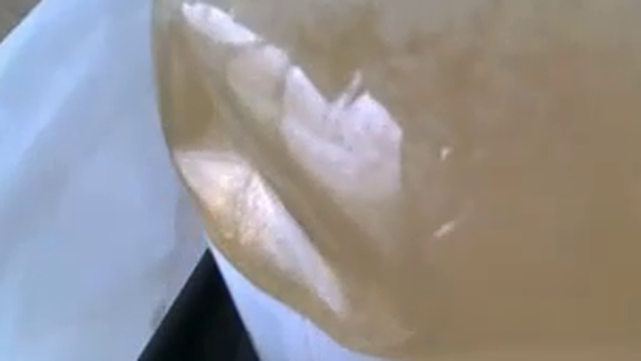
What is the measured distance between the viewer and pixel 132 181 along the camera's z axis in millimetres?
195

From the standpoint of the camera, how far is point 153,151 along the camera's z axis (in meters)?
0.199

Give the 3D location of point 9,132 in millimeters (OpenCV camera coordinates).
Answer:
(-71, -11, 172)

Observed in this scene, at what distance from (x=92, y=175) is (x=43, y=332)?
0.044m

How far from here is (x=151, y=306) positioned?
8.40 inches

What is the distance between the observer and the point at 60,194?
0.182 meters

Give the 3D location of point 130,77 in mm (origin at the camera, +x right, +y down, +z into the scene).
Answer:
(-47, -26, 184)

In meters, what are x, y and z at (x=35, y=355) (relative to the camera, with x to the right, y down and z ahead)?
(-0.073, 0.046, 0.191)

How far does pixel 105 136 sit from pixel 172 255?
0.143ft

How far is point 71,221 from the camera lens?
187 millimetres

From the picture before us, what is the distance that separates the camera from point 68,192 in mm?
184

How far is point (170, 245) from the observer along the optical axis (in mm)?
209

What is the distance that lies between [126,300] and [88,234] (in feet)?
0.084

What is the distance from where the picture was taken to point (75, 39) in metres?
0.175

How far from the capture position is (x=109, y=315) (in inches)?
8.02
